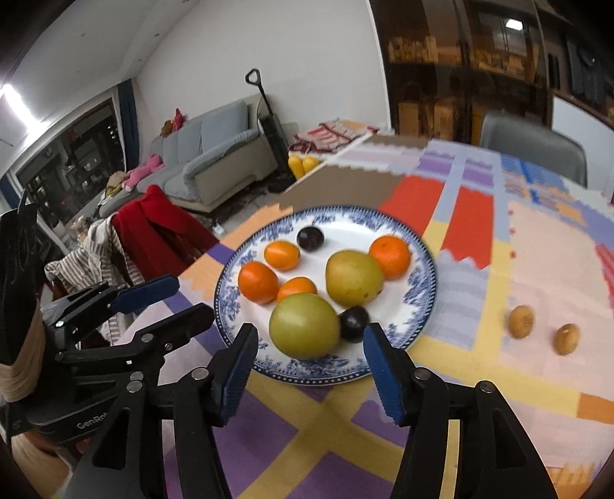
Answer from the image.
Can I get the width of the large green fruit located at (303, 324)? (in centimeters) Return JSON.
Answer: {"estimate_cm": 4.7}
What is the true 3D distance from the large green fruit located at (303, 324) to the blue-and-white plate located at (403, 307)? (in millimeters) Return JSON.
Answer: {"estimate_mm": 88}
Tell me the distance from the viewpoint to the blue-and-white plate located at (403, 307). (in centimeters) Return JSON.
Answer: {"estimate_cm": 18.1}
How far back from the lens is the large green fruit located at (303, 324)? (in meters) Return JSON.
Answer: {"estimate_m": 0.146}
